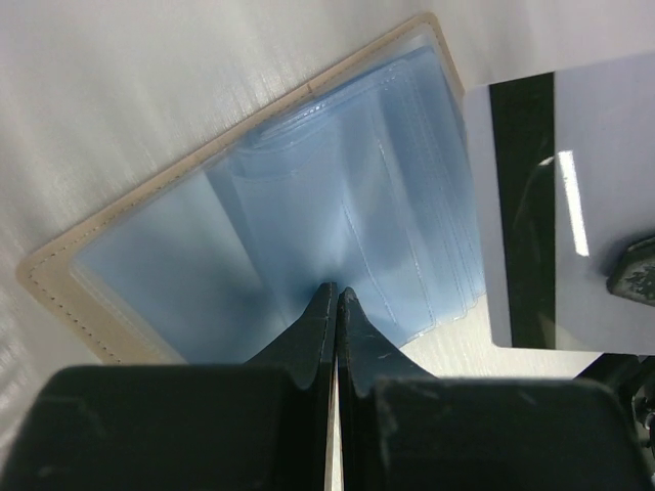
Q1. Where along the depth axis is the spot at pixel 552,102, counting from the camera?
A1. approx. 8.2cm

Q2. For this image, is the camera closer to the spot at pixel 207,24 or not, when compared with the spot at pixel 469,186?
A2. yep

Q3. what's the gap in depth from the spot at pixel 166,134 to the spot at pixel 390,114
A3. approx. 2.3cm

